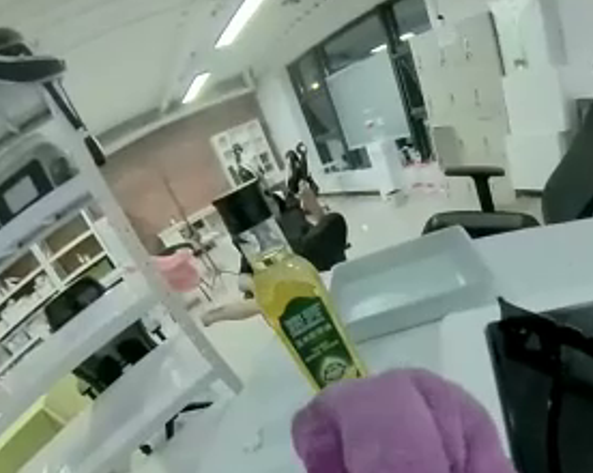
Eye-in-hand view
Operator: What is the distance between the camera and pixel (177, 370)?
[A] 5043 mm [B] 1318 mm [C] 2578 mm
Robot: B
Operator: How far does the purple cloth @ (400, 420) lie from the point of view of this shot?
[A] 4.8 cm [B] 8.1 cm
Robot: B
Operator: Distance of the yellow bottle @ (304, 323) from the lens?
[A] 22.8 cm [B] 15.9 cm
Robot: A
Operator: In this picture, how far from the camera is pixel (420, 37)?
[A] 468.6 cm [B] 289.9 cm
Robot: B
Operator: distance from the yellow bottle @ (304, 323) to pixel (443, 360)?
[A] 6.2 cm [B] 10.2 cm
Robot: B
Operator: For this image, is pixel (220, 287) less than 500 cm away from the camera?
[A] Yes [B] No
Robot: A
